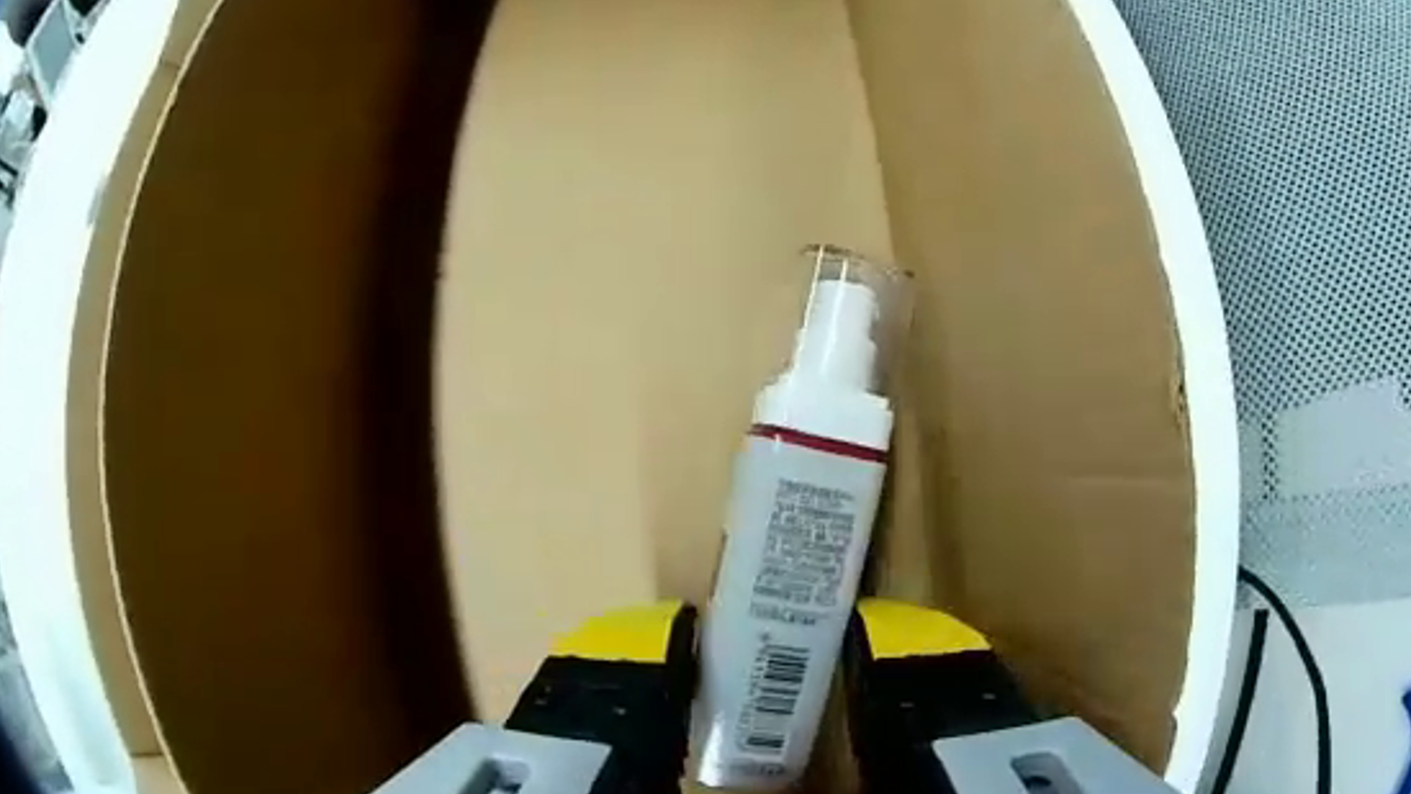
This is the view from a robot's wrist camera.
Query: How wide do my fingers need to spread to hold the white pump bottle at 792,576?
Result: approximately 2.9 centimeters
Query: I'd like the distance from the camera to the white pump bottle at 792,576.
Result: approximately 9.7 centimeters
